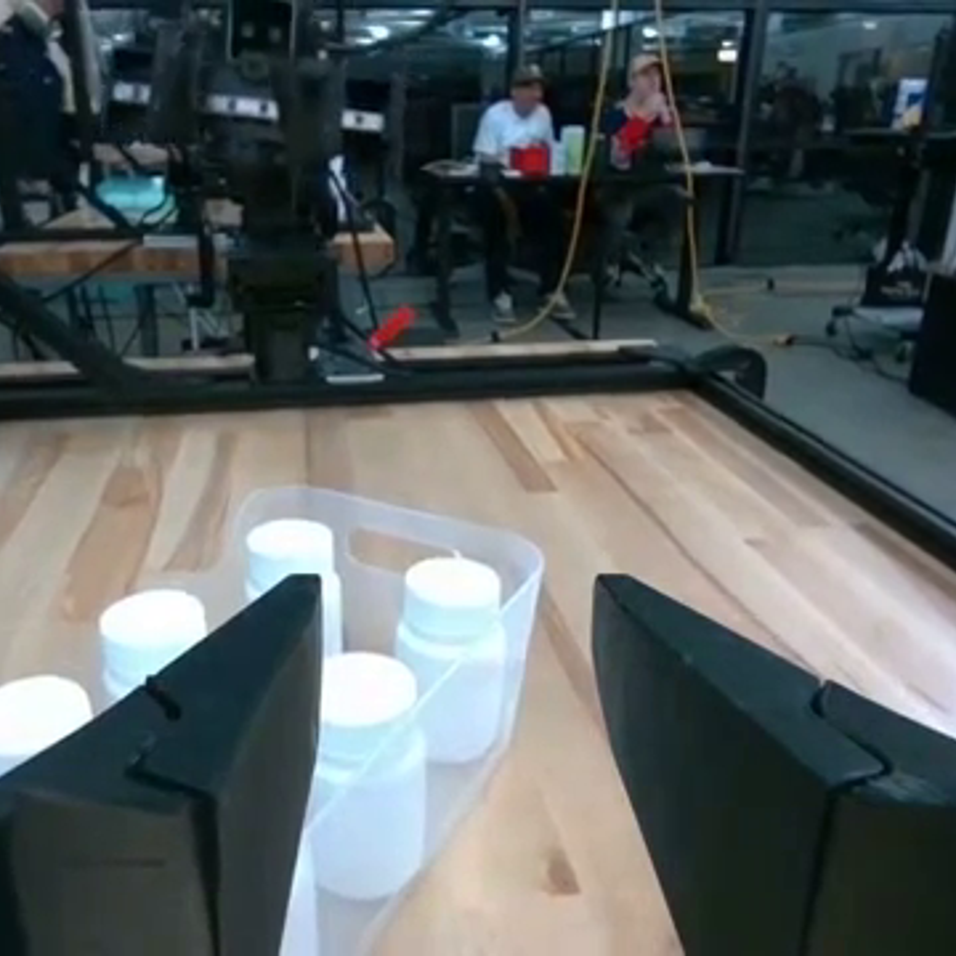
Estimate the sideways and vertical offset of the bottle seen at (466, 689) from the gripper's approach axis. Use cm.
right by 1.3 centimeters / down by 11.0 centimeters
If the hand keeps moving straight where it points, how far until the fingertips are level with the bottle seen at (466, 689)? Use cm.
14.8 centimeters
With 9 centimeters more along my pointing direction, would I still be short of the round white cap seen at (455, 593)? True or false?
true
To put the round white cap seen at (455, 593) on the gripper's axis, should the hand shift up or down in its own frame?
down
